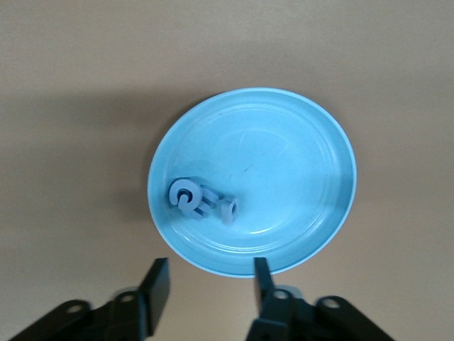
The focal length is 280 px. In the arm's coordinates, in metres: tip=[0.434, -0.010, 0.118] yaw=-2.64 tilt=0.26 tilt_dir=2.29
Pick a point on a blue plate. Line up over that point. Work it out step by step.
Blue plate: pixel (312, 163)
Going straight down, the gripper lands at: (209, 192)
Error right in the picture: about 0.099 m
Error up in the picture: about 0.026 m
Picture right, in the arm's axes = (cos(yaw), sin(yaw)) = (cos(-2.64), sin(-2.64)) = (-0.877, -0.481)
Picture up, in the arm's axes = (-sin(yaw), cos(yaw)) = (0.481, -0.877)
Move = error right * picture right + error up * picture up = 0.099 * (-0.877, -0.481) + 0.026 * (0.481, -0.877) = (-0.074, -0.070) m
New position = tip + move = (0.434, -0.010) + (-0.074, -0.070) = (0.360, -0.080) m
Distance to move = sqrt((-0.074)^2 + (-0.070)^2) = 0.102 m
Lined up before moving (within 0.02 m)? 0.102 >= 0.02, so no
